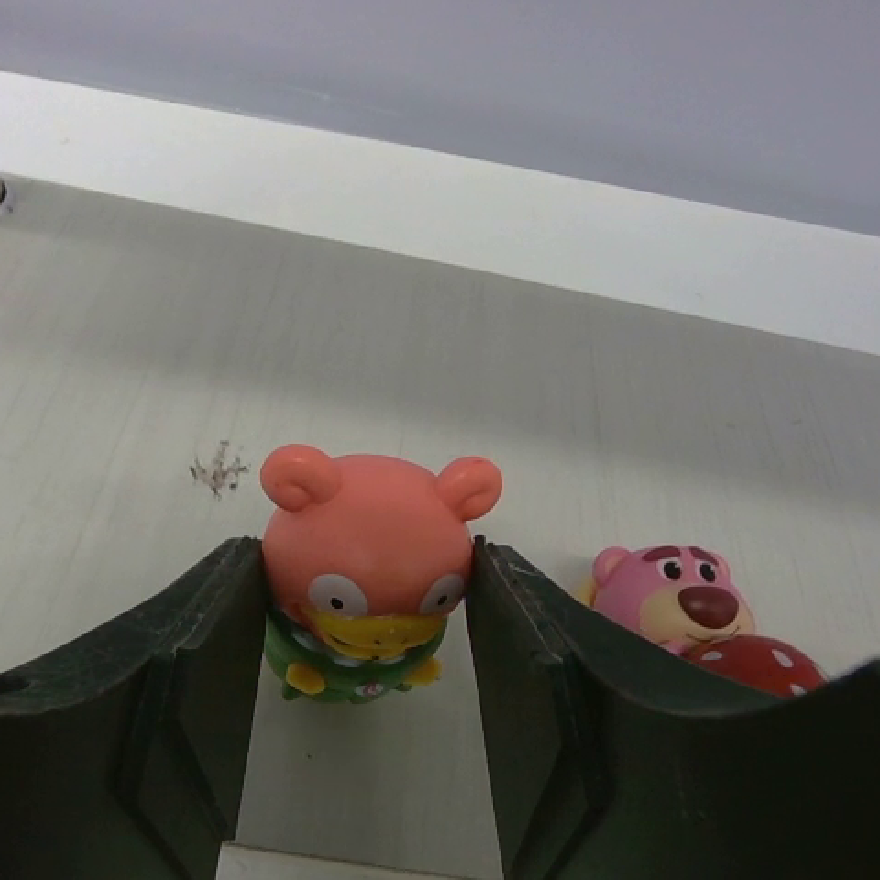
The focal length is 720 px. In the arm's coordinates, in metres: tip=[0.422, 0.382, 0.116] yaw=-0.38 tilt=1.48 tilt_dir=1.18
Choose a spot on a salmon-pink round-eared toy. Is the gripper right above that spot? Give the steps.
Salmon-pink round-eared toy: pixel (362, 532)
Going straight down, the gripper lands at: (358, 528)
Error right in the picture: about -0.001 m
Error up in the picture: about -0.012 m
Picture right, in the arm's axes = (cos(yaw), sin(yaw)) = (cos(-0.38), sin(-0.38)) = (0.929, -0.371)
Picture up, in the arm's axes = (-sin(yaw), cos(yaw)) = (0.371, 0.929)
Move = error right * picture right + error up * picture up = -0.001 * (0.929, -0.371) + (-0.012) * (0.371, 0.929) = (-0.005, -0.011) m
Target = tip + move = (0.422, 0.382) + (-0.005, -0.011) = (0.417, 0.371) m
Length of the move = sqrt((-0.005)^2 + (-0.011)^2) = 0.012 m
Lined up (within 0.02 m)? 0.012 < 0.02, so yes
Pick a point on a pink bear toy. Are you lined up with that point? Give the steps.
Pink bear toy: pixel (670, 587)
Going straight down, the gripper lands at: (358, 528)
Error right in the picture: about 0.070 m
Error up in the picture: about -0.006 m
Picture right, in the arm's axes = (cos(yaw), sin(yaw)) = (cos(-0.38), sin(-0.38)) = (0.929, -0.371)
Picture up, in the arm's axes = (-sin(yaw), cos(yaw)) = (0.371, 0.929)
Move = error right * picture right + error up * picture up = 0.070 * (0.929, -0.371) + (-0.006) * (0.371, 0.929) = (0.063, -0.032) m
Target = tip + move = (0.422, 0.382) + (0.063, -0.032) = (0.485, 0.350) m
Length of the move = sqrt(0.063^2 + (-0.032)^2) = 0.071 m
Lined up (within 0.02 m)? 0.071 >= 0.02, so no
